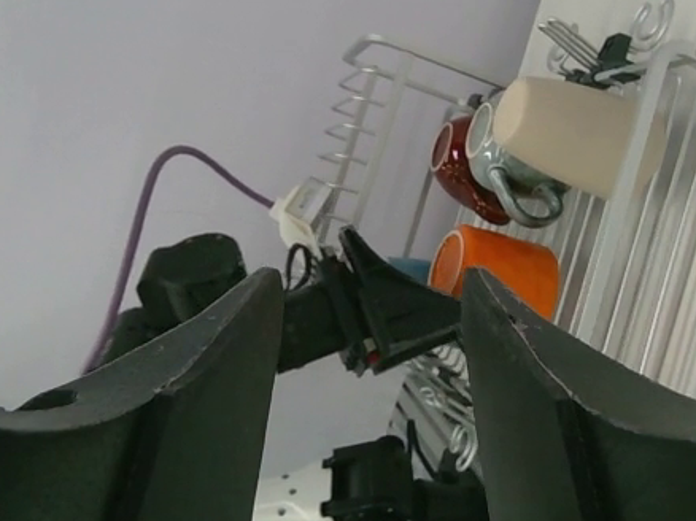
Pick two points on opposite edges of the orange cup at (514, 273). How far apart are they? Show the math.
Actual span ≈ 10.9 cm
Edge pixels: (436, 254), (559, 285)
Span in pixels = √((559 - 436)² + (285 - 254)²) = 127 px
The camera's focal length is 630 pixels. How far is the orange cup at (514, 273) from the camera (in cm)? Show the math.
Distance = focal length × actual span / span in pixels = 630 × 10.9 / 127 = 54.1 cm
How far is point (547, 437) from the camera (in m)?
0.07
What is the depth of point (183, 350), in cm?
9.1
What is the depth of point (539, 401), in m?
0.08
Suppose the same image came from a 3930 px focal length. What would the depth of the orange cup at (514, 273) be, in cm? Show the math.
Distance = focal length × actual span / span in pixels = 3930 × 10.9 / 127 = 337.3 cm
